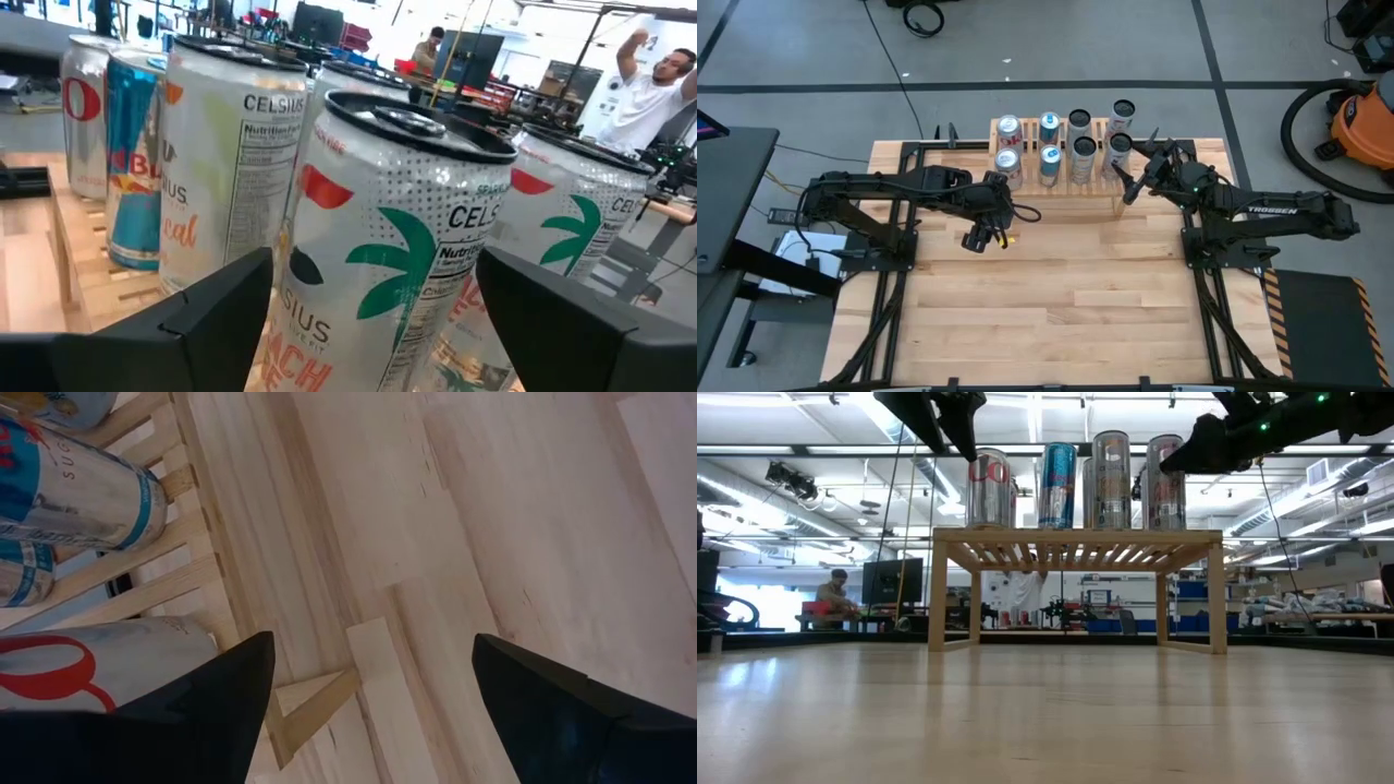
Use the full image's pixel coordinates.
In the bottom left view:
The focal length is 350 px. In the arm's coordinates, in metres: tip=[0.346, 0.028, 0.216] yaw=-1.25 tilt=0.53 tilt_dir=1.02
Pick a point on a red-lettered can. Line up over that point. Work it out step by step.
Red-lettered can: pixel (98, 674)
Going straight down, the gripper lands at: (451, 623)
Gap right in the image ~ -0.095 m
Gap up in the image ~ -0.010 m
Image right, in the arm's axes = (cos(yaw), sin(yaw)) = (cos(-1.25), sin(-1.25)) = (0.315, -0.949)
Image up, in the arm's axes = (-sin(yaw), cos(yaw)) = (0.949, 0.315)
Move = gap right * image right + gap up * image up = -0.095 * (0.315, -0.949) + (-0.010) * (0.949, 0.315) = (-0.039, 0.087) m
Target = tip + move = (0.346, 0.028) + (-0.039, 0.087) = (0.307, 0.115) m
Distance to move = sqrt((-0.039)**2 + 0.087**2) = 0.095 m
Lined up to begin with (within 0.02 m)? 0.095 >= 0.02, so no
